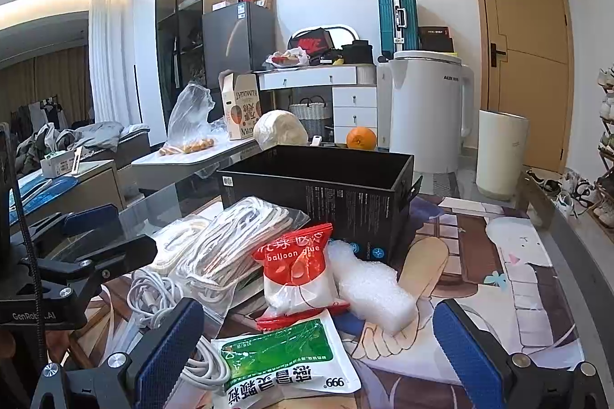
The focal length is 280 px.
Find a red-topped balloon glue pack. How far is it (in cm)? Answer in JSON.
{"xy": [299, 283], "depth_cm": 18.1}
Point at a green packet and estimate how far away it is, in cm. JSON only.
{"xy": [302, 359], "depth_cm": 14.0}
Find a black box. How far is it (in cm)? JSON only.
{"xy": [362, 191], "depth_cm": 20.7}
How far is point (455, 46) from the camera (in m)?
1.770
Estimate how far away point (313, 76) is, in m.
1.936
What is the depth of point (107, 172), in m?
0.599
